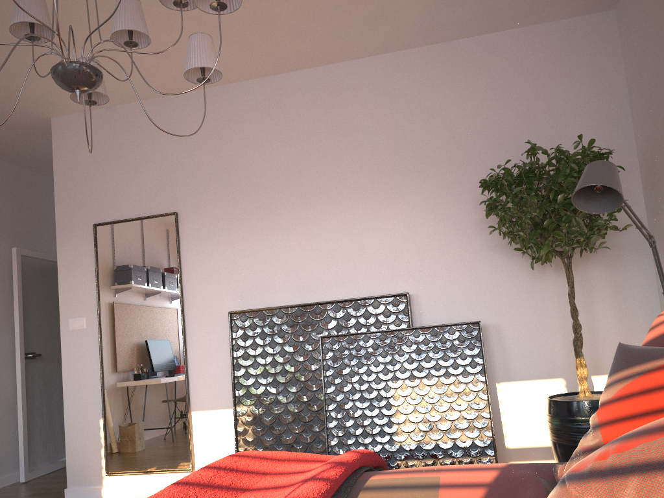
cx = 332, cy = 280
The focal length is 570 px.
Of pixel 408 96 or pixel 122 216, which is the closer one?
pixel 408 96

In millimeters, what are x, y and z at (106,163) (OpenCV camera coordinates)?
(-1722, -890, 4375)

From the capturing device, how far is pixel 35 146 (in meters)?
5.07

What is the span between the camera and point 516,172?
3.38 meters

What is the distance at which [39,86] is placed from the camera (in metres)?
3.99

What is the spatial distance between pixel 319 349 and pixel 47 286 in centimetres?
324

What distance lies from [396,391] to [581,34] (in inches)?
102

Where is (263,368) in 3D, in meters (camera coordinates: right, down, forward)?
(-0.46, 0.59, 3.87)

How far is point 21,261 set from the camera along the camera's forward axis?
5240 millimetres

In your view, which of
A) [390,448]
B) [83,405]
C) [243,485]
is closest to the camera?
[243,485]

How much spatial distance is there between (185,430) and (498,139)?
2.93 meters

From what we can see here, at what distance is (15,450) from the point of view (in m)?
5.08

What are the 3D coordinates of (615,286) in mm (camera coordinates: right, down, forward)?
(1751, 39, 3544)

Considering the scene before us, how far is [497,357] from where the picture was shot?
366cm

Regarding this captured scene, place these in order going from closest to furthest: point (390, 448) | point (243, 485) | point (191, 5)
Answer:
point (243, 485) → point (191, 5) → point (390, 448)

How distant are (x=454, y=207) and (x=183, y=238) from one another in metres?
1.94

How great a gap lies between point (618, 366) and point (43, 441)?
5167 millimetres

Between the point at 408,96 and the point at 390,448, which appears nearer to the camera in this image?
the point at 390,448

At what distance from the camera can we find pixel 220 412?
13.2 feet

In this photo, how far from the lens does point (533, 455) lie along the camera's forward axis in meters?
3.57

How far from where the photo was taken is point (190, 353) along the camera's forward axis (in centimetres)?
410

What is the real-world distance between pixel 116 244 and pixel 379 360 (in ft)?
7.11

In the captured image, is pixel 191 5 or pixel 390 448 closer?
pixel 191 5
